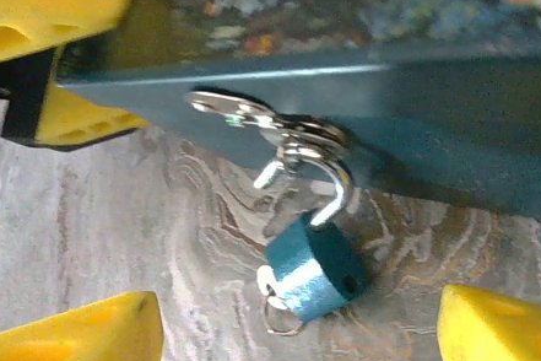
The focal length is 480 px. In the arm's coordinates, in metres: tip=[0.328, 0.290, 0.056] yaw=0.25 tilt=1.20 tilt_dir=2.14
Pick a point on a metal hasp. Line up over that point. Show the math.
Metal hasp: at (238, 112)
Going straight down, the gripper lands at: (401, 345)
Offset right in the picture ≈ 0.008 m (measured in the arm's xy plane; from this camera angle, the point appears left of the landing spot)
Offset up in the picture ≈ 0.030 m
Picture right, in the arm's axes = (cos(yaw), sin(yaw)) = (cos(0.25), sin(0.25)) = (0.969, 0.247)
Picture up, in the arm's axes = (-sin(yaw), cos(yaw)) = (-0.247, 0.969)
Move = offset right × picture right + offset up × picture up = 0.008 × (0.969, 0.247) + 0.030 × (-0.247, 0.969) = (0.000, 0.031) m
Target = tip + move = (0.328, 0.290) + (0.000, 0.031) = (0.328, 0.321) m
Length of the move = √(0.000² + 0.031²) = 0.031 m
Lined up to begin with (within 0.02 m)? 0.031 ≥ 0.02, so no
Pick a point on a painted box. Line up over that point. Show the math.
Painted box: at (490, 167)
Going straight down, the gripper lands at: (401, 345)
Offset right in the picture ≈ 0.041 m
Offset up in the picture ≈ 0.018 m
Picture right, in the arm's axes = (cos(yaw), sin(yaw)) = (cos(0.25), sin(0.25)) = (0.969, 0.247)
Picture up, in the arm's axes = (-sin(yaw), cos(yaw)) = (-0.247, 0.969)
Move = offset right × picture right + offset up × picture up = 0.041 × (0.969, 0.247) + 0.018 × (-0.247, 0.969) = (0.035, 0.028) m
Target = tip + move = (0.328, 0.290) + (0.035, 0.028) = (0.363, 0.318) m
Length of the move = √(0.035² + 0.028²) = 0.045 m
Lined up to begin with (within 0.02 m)? 0.045 ≥ 0.02, so no
